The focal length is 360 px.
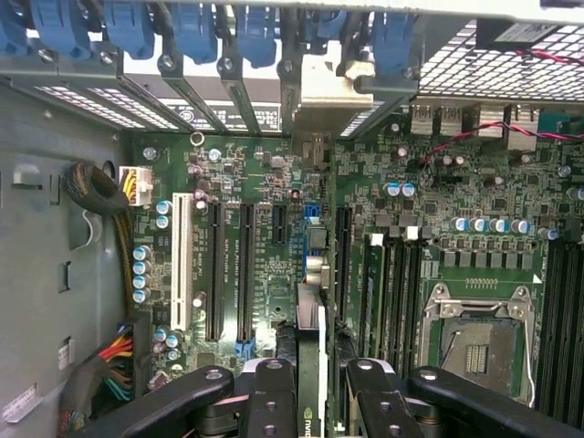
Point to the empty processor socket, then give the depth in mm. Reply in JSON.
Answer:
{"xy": [479, 341], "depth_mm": 239}

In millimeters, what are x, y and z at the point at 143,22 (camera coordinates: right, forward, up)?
(-44, 107, 60)

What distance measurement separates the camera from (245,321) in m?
0.24

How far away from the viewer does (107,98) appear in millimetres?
148

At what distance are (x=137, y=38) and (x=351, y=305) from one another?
19.0cm

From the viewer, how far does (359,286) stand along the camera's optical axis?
236mm

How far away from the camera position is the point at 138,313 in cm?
23.0

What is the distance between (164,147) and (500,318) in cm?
24.9

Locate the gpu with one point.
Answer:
(311, 333)

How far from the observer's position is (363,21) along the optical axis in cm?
11.1

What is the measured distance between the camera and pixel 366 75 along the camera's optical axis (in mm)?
121

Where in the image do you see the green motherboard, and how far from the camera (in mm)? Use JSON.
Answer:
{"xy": [274, 182], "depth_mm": 232}

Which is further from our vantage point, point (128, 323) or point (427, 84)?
point (128, 323)

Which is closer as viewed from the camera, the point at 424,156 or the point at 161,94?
the point at 161,94

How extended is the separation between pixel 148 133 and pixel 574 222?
0.28 metres

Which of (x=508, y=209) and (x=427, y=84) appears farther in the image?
(x=508, y=209)

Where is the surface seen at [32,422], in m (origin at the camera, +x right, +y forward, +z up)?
(-0.113, 0.155, -0.087)

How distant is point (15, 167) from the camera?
5.52 inches

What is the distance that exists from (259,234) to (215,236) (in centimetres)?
2.8

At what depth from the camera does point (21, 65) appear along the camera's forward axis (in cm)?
11.9
